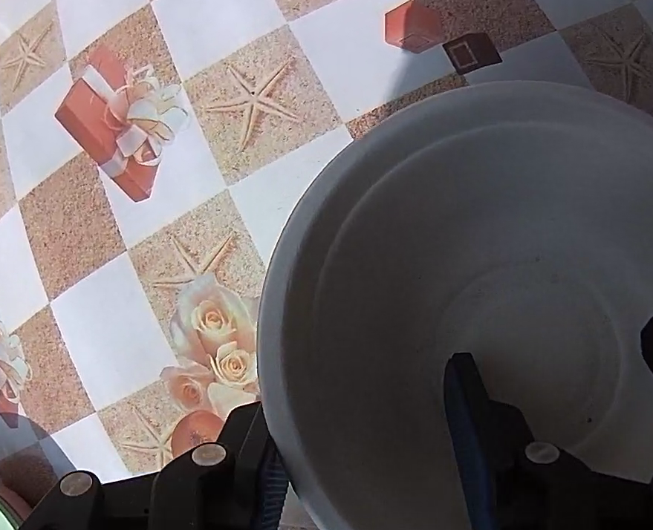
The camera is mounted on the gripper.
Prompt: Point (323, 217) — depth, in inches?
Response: 3.9in

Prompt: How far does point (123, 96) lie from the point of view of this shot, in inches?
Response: 8.8in

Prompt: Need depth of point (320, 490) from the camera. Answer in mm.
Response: 86mm

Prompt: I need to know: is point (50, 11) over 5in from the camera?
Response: Yes

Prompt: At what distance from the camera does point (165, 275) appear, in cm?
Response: 21.7cm

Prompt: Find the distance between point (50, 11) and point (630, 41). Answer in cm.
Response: 36.5cm

